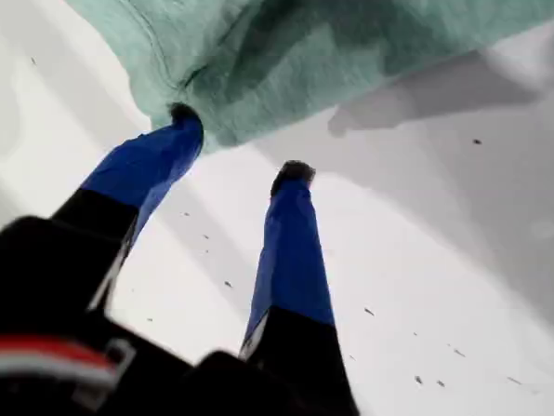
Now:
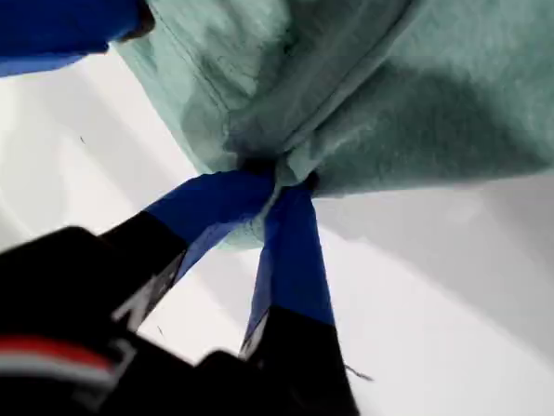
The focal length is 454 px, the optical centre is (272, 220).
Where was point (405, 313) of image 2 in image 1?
[345, 261]
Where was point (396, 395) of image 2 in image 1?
[339, 340]
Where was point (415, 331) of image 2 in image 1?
[352, 278]
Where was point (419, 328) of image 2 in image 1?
[356, 276]
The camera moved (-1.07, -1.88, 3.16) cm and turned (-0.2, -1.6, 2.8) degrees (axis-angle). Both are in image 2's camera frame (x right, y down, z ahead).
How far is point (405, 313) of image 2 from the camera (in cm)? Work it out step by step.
Match in image 1: (345, 261)
Lens distortion: small
Corrected for the turn = (345, 261) rotated by (0.2, 1.6, -2.8) degrees = (360, 256)
Disparity in y = 256 − 313 = -57 px
Pixels from centre = 256 − 220 = 36 px
Depth = (focal length × move down − pixels from centre × move ahead) / disparity = (454 × (-1.88) − 36 × 3.16) / (-57) = (-853.52 − 113.76) / (-57) = -967.28 / (-57) = 17.0 cm
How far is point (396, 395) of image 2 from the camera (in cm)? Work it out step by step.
Match in image 1: (339, 340)
Lens distortion: small
Corrected for the turn = (339, 340) rotated by (0.2, 1.6, -2.8) degrees = (358, 335)
Disparity in y = 335 − 395 = -60 px
Pixels from centre = 335 − 220 = 115 px
Depth = (focal length × move down − pixels from centre × move ahead) / disparity = (454 × (-1.88) − 115 × 3.16) / (-60) = (-853.52 − 363.4) / (-60) = -1216.92 / (-60) = 20.3 cm
